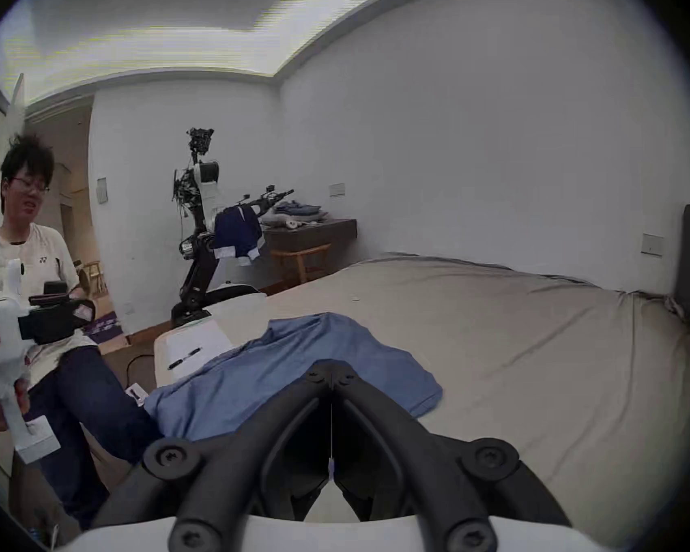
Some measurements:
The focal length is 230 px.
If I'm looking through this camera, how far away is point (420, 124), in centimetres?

Estimated at 116.2 cm.

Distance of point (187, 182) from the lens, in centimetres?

Depth: 112.4 cm.

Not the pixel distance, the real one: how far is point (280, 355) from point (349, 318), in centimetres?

It's about 27.5 cm.

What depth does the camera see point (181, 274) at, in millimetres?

Around 1679 mm.

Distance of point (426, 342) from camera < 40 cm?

No

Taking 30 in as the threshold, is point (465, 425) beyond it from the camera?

No

